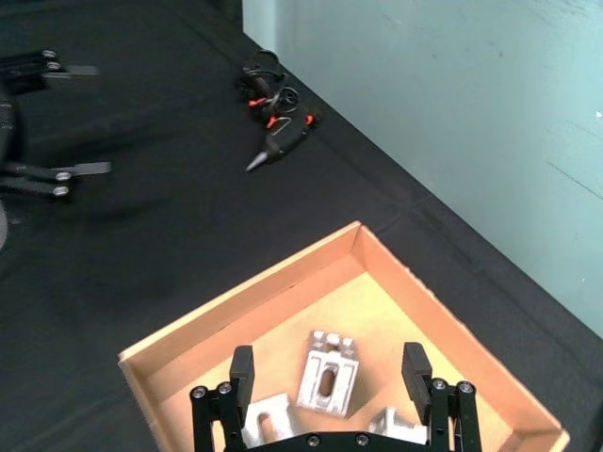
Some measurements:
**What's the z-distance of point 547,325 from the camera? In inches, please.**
12.7

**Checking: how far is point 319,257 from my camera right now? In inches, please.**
12.1

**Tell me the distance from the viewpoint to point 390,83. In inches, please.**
29.1

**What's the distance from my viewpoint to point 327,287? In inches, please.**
12.4

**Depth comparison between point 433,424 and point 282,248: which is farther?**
point 282,248

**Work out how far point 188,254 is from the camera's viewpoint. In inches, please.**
12.6

